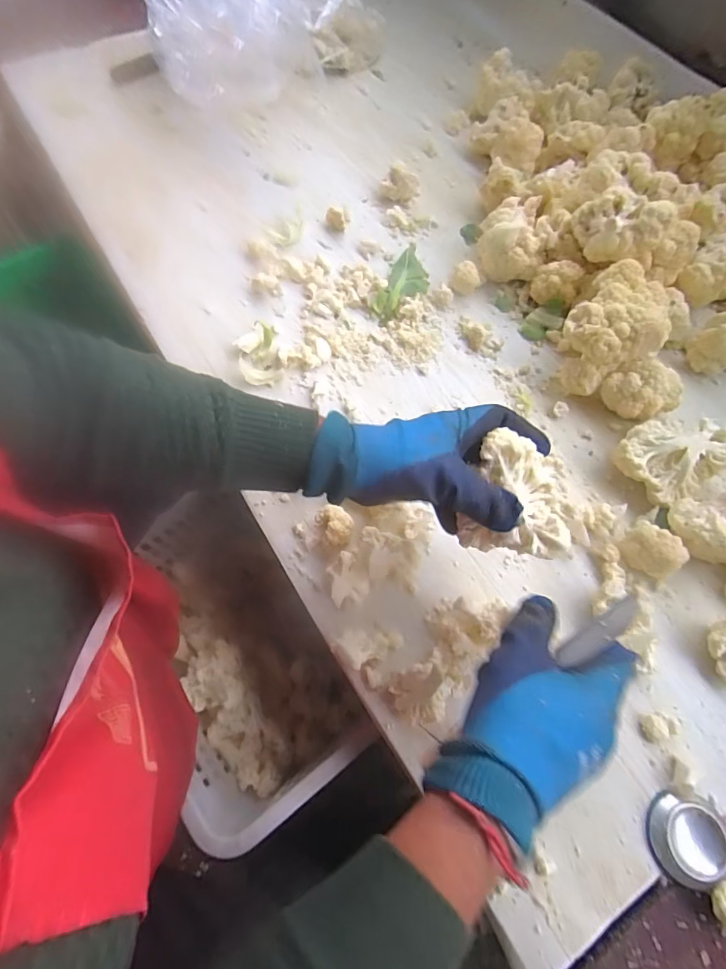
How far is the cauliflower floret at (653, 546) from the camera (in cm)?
46.3
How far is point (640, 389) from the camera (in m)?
0.507
